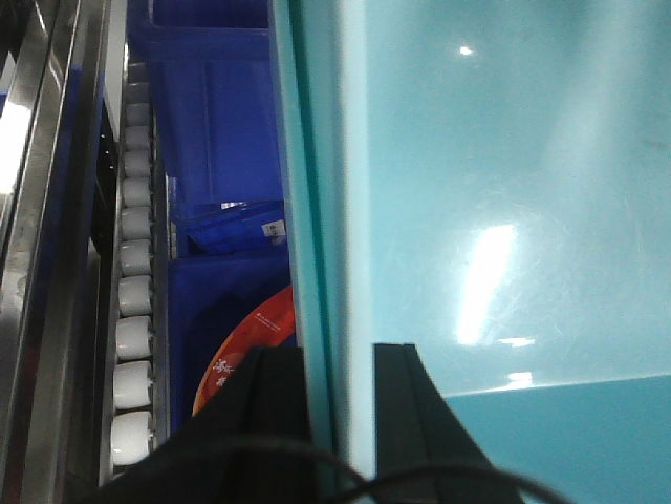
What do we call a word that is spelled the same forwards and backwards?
A word spelled the same in both directions is called a palindrome.
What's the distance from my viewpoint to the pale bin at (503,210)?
0.203 m
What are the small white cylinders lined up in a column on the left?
They look like small rollers set in a metal track.
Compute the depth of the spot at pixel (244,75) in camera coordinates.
0.374 m
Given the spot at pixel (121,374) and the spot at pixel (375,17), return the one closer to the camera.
The spot at pixel (375,17)
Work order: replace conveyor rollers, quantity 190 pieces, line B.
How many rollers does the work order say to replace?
190 pieces
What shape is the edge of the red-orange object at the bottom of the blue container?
Its visible outer edge is curved, like part of a circle.
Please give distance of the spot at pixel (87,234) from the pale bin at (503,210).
0.362 m
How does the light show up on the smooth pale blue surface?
As bright, glossy reflections
